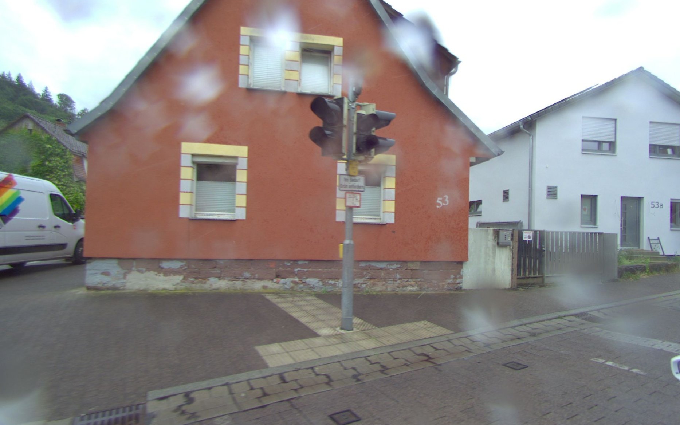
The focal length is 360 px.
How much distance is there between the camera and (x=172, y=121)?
6.87 metres

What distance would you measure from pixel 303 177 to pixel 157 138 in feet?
9.23

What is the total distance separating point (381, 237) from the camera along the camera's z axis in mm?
7490

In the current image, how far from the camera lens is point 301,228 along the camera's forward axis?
7.23 m

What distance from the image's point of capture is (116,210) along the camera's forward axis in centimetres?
669

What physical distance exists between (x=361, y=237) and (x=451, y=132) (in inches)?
116

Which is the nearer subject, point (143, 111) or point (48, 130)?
point (143, 111)

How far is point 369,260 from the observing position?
751 centimetres

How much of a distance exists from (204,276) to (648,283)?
1123 centimetres

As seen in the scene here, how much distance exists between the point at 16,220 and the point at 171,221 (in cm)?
497

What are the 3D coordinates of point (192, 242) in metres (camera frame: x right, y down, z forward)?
(-2.83, 0.56, 6.91)

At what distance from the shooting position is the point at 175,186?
22.5ft

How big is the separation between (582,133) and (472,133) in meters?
10.1

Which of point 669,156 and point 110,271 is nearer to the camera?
point 110,271

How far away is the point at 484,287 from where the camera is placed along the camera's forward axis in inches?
312

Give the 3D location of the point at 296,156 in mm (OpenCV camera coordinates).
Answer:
(-878, -1096, 7288)

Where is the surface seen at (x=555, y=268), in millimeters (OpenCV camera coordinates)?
(5700, 1436, 9439)

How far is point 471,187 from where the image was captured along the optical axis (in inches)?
761

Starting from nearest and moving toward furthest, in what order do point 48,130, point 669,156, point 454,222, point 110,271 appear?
1. point 110,271
2. point 454,222
3. point 669,156
4. point 48,130

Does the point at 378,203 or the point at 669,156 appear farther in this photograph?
the point at 669,156

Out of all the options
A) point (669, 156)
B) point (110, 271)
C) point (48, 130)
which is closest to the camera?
point (110, 271)

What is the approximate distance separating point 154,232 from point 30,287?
253cm

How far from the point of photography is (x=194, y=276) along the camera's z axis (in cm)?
694
